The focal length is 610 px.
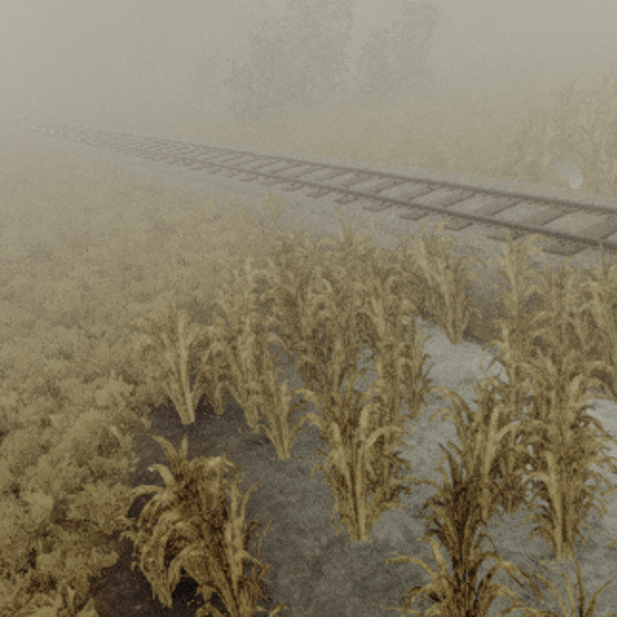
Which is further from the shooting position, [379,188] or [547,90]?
[547,90]

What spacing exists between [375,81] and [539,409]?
29.9 meters

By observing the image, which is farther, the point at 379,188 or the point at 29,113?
the point at 29,113

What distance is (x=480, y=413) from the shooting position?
5.83 metres

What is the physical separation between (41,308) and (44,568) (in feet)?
24.4

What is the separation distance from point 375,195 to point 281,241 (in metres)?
3.89

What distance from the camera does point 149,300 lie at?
40.8 feet

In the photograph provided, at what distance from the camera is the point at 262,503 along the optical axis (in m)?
7.43

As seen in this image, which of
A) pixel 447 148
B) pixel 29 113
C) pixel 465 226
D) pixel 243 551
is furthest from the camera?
pixel 29 113

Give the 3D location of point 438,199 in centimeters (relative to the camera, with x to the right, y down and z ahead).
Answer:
(303, -263, 1428)

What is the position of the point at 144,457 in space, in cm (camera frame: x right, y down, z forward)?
(-225, 198, 845)

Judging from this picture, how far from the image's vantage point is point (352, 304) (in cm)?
888

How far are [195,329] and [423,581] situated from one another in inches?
164

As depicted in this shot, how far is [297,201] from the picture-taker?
1633cm

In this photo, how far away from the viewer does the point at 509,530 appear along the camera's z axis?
667 centimetres

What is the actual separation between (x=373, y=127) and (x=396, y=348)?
1834cm

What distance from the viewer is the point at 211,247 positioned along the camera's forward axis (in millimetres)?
15455

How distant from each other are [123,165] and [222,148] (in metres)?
5.12

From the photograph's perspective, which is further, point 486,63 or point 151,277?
point 486,63

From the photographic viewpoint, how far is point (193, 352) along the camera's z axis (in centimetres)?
855

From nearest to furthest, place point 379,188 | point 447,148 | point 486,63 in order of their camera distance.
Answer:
point 379,188
point 447,148
point 486,63

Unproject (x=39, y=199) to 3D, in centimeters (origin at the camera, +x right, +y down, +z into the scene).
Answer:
(-999, -411, 2203)

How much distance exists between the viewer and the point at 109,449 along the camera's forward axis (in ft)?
28.5
